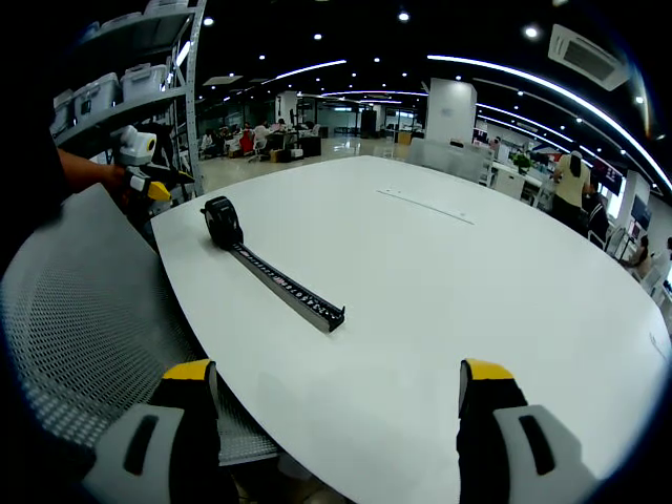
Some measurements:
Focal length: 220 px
how far away is the case located at x=222, y=221 from the camera in this shot
Answer: 33.9 centimetres
how far away is the spot at pixel x=351, y=306 from the camera in this shot
Answer: 26.8 centimetres
how far away is the spot at pixel x=290, y=279 from the camera in this shot
Answer: 28.8 centimetres
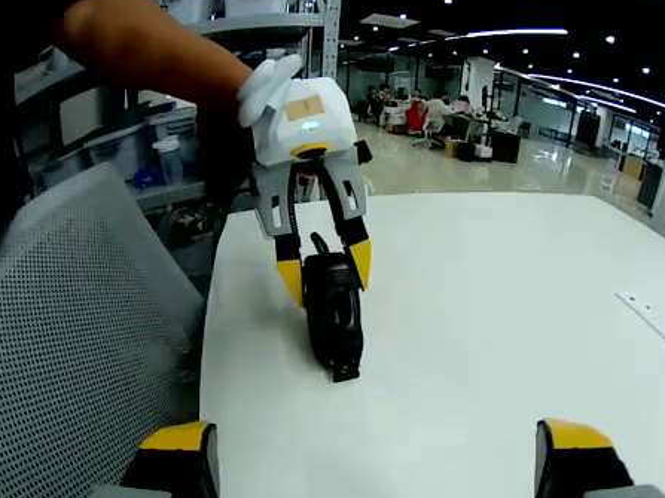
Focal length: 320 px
how far away is the spot at pixel x=389, y=158 from the camera in this shot
Answer: 405.9 centimetres
how far away is the spot at pixel x=513, y=164 from the camera in this shot
Answer: 418.3 centimetres
how far away is the spot at pixel x=121, y=338 from the camera in this shot
Answer: 21.9 centimetres
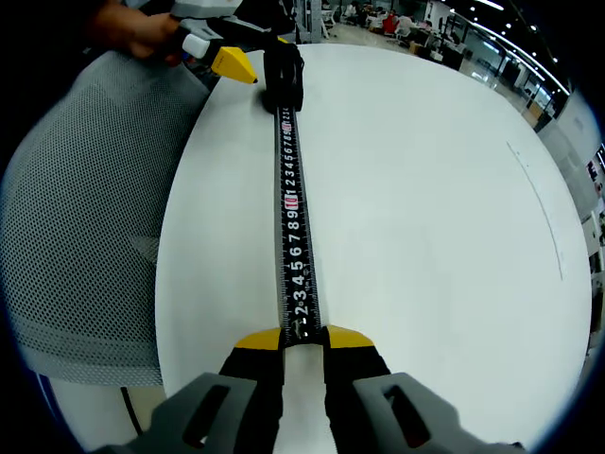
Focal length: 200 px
how far away is the blade located at x=291, y=218 from the camera in this shot
Answer: 14.3 centimetres
how far away is the spot at pixel x=418, y=103 from the camera in this shot
Answer: 23.5 centimetres
how far away is the spot at pixel x=296, y=352 from the camera in this shot
Answer: 12.0 centimetres
